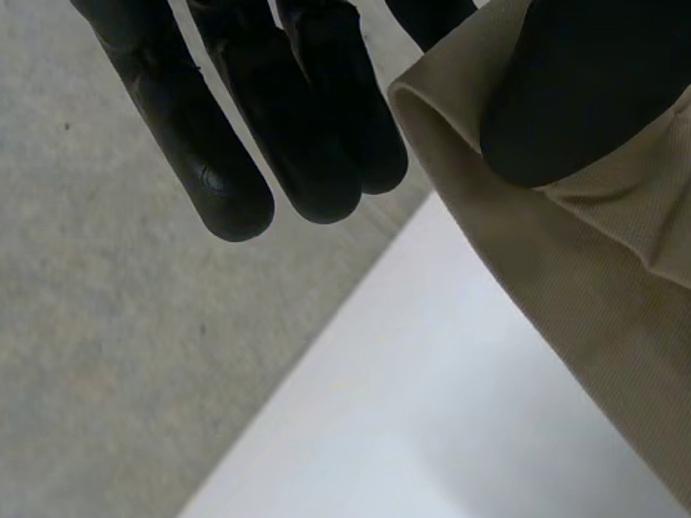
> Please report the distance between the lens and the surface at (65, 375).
approximately 565 millimeters
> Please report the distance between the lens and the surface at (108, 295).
approximately 569 millimeters
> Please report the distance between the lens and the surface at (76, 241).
approximately 556 millimeters
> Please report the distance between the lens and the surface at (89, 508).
approximately 583 millimeters
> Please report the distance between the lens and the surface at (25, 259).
approximately 546 millimeters
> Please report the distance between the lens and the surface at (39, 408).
approximately 562 millimeters
